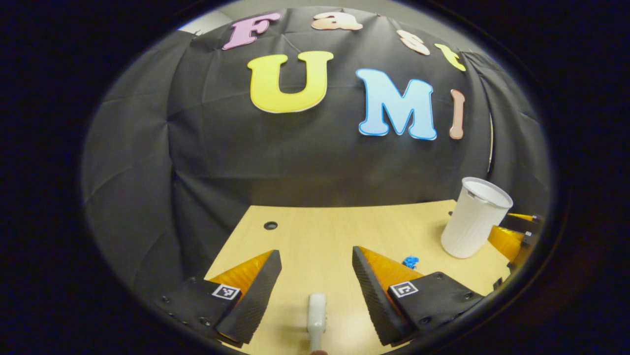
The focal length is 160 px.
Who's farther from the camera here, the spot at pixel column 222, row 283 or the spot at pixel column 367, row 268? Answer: the spot at pixel column 367, row 268
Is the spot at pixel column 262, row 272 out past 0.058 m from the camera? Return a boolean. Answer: true
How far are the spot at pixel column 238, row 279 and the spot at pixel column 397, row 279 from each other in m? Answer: 0.116 m
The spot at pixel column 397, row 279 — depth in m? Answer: 0.080 m
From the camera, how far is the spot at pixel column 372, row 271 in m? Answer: 0.097 m
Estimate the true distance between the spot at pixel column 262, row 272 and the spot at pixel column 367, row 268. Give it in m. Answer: 0.084 m
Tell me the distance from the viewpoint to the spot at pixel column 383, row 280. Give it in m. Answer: 0.083 m
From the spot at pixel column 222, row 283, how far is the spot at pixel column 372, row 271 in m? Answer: 0.114 m
